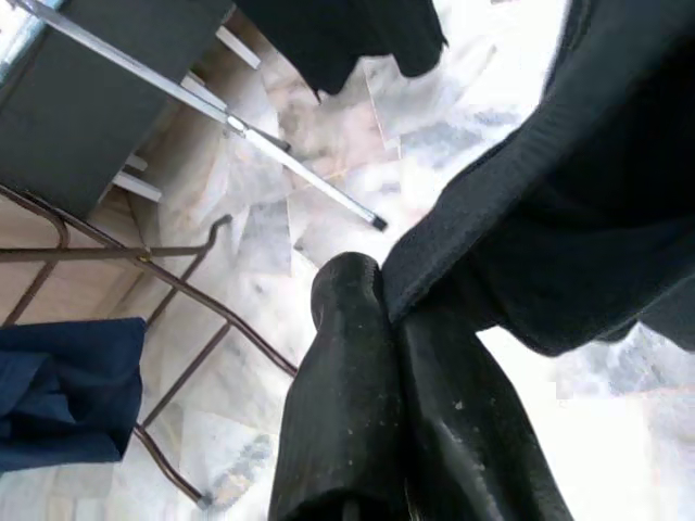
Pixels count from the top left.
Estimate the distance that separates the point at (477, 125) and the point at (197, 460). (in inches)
39.3 inches
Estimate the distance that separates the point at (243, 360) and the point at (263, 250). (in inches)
11.3 inches
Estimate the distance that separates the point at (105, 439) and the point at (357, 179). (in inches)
28.6 inches
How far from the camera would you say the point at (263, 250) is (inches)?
45.5 inches
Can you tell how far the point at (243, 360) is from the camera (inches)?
42.1 inches
